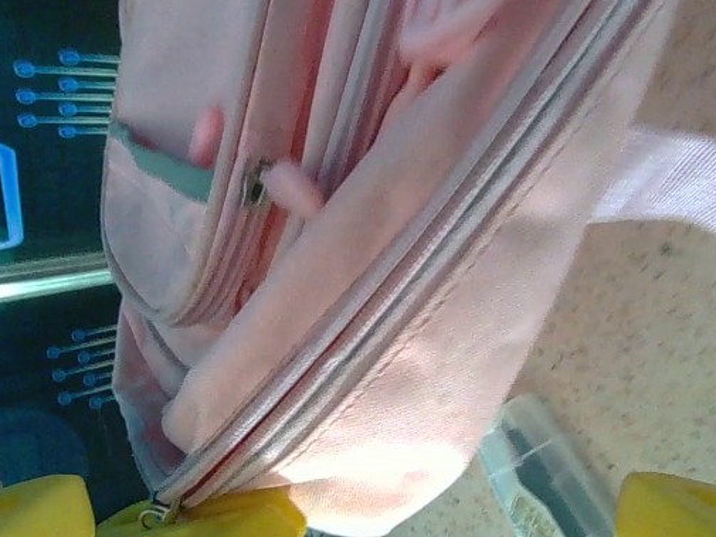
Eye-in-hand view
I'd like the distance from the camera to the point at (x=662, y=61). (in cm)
about 17.5 centimetres
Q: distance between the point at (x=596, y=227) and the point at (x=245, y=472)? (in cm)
about 14.7 centimetres
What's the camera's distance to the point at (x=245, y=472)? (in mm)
about 134 millimetres
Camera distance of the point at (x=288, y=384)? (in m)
about 0.121 metres
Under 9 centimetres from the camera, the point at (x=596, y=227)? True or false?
false
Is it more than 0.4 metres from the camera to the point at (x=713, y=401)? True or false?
false
